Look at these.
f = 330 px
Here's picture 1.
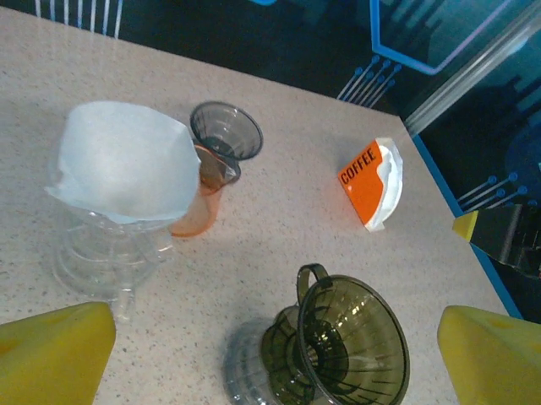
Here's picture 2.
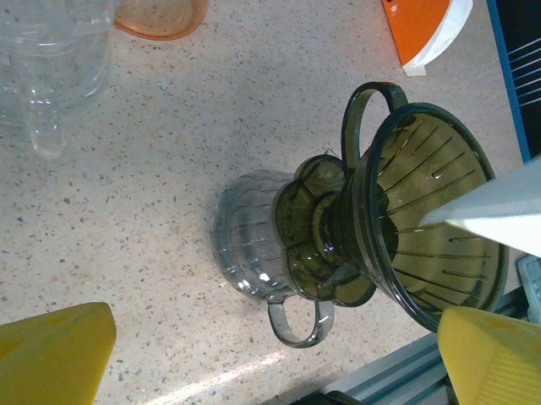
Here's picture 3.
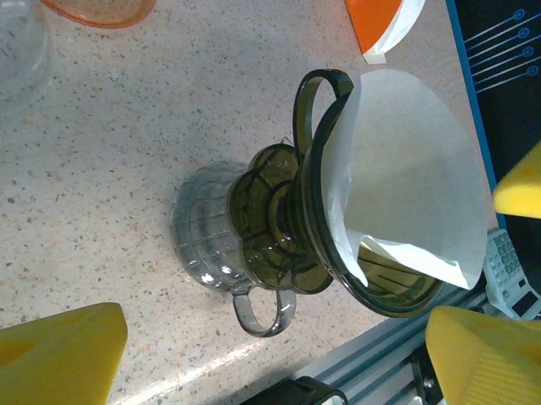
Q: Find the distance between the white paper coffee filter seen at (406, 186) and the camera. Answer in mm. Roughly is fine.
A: 181 millimetres
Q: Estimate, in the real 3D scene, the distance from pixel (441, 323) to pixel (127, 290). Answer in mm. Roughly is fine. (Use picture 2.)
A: 206 millimetres
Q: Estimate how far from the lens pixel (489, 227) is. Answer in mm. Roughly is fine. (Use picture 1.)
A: 334 millimetres
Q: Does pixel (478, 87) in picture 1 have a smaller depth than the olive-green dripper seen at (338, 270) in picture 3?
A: no
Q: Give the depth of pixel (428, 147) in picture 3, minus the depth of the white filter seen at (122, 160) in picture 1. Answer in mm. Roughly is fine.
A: -66 millimetres
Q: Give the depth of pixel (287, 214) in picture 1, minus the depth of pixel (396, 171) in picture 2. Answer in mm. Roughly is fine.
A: 342 millimetres
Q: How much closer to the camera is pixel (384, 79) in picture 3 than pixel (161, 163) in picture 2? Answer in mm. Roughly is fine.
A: 121 millimetres
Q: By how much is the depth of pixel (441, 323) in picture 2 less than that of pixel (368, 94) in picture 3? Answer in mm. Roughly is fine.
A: 44 millimetres
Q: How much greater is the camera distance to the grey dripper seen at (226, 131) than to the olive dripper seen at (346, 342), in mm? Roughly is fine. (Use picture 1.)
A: 189 millimetres
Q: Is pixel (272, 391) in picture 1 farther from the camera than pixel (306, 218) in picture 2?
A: yes
